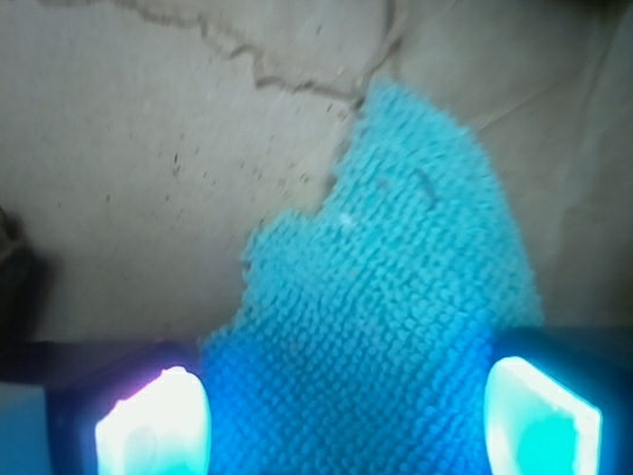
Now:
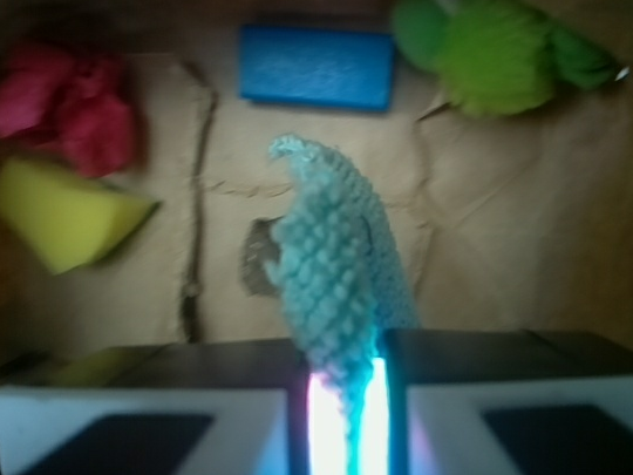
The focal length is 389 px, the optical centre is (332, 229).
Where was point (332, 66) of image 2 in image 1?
out of view
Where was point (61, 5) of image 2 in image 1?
out of view
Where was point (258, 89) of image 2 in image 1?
out of view
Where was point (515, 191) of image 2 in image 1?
[538, 118]
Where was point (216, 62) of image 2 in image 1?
out of view
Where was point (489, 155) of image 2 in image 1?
[511, 40]
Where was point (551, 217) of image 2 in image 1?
[587, 174]
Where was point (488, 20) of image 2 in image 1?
out of view
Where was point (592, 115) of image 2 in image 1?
out of view
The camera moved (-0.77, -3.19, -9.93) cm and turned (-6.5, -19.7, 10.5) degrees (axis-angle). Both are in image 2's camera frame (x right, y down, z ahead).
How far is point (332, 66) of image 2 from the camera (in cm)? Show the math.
In image 1: out of view, so can't triangulate
Estimated depth ≈ 15.3 cm
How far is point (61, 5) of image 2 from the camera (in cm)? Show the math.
In image 1: out of view, so can't triangulate
Estimated depth ≈ 15.1 cm
